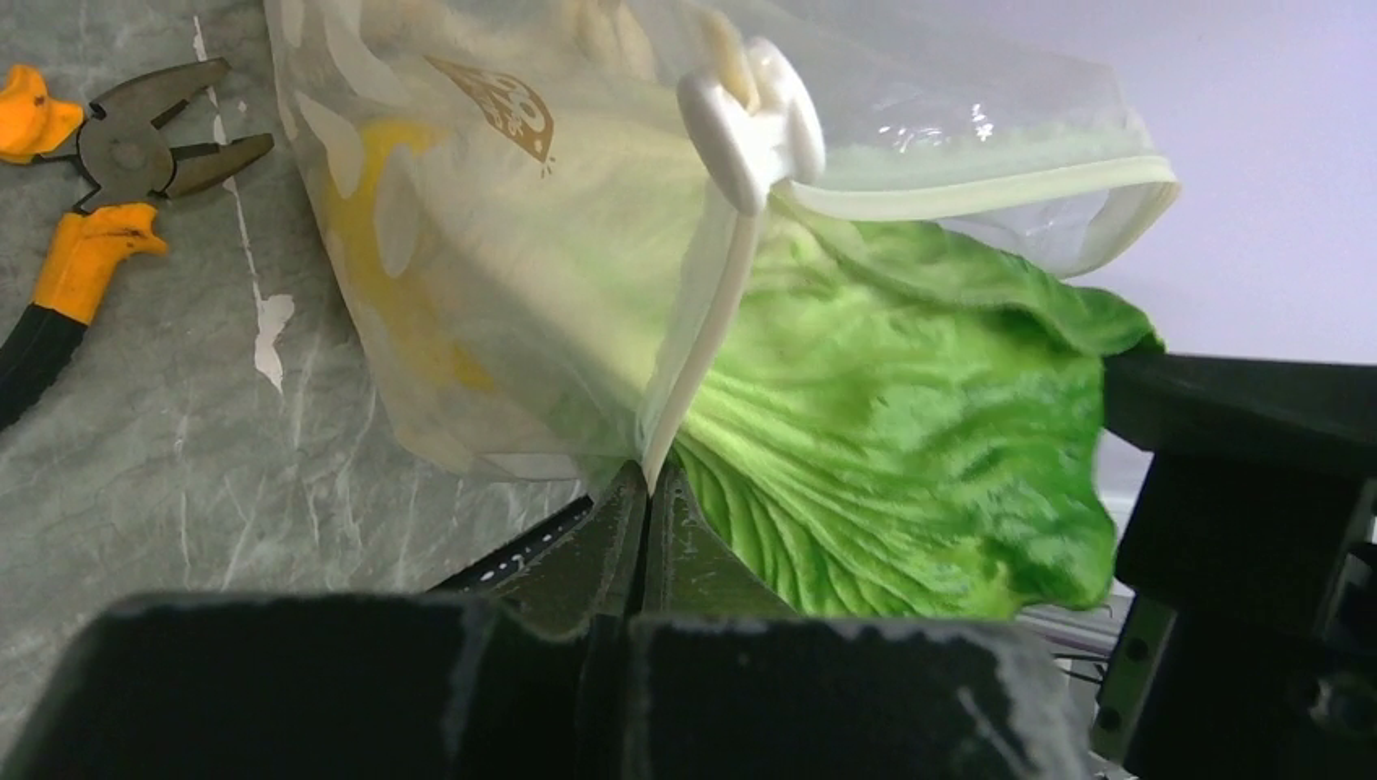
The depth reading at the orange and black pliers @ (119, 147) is 18 cm.
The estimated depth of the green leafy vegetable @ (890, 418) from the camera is 14 cm.
